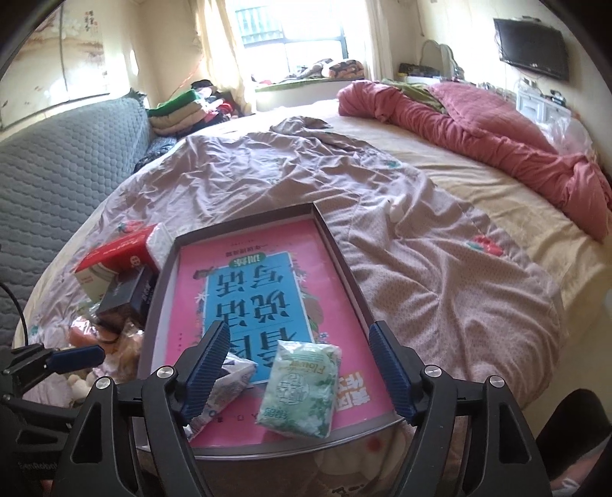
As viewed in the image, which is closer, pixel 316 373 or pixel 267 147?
pixel 316 373

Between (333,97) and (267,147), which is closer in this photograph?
(267,147)

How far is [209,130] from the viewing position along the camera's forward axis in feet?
4.471

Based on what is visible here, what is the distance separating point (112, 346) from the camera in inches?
8.15

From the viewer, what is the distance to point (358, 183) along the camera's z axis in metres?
0.446

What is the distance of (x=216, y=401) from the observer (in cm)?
16.3

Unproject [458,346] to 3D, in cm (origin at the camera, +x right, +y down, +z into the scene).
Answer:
(14.9, 8.1, 17.8)

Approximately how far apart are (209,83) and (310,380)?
9.649ft

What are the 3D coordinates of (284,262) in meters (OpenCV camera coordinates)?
(-0.022, 0.001, 0.301)

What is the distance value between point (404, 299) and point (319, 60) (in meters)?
3.680

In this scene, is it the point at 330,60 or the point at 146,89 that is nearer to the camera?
the point at 146,89

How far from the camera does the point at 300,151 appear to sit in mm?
586

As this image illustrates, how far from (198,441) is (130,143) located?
1656mm

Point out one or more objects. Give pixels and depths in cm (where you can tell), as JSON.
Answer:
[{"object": "rumpled mauve sheet", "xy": [268, 168], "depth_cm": 57.1}, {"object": "pink quilt", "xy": [497, 142]}]

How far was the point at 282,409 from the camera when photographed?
0.473 ft

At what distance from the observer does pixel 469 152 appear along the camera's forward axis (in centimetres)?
50.0

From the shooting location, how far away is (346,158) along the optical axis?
500mm

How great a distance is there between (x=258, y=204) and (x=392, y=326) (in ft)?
0.969
